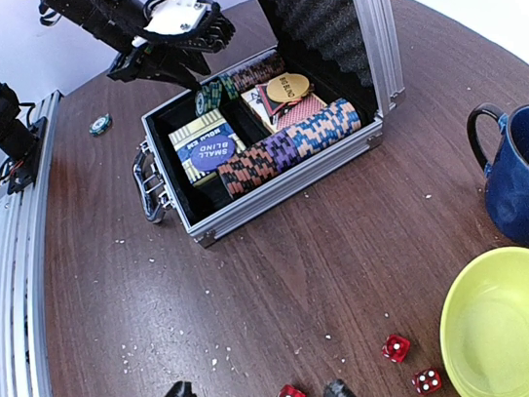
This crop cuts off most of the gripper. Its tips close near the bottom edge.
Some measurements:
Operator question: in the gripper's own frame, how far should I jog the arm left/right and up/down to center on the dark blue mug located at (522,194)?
right by 7.5 in, up by 1.2 in
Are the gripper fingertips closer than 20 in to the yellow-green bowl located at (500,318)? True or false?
true
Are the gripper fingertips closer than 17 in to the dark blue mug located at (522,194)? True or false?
true
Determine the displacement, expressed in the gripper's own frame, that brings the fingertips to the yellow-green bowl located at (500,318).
right by 7.0 in, down by 2.2 in, forward by 3.2 in
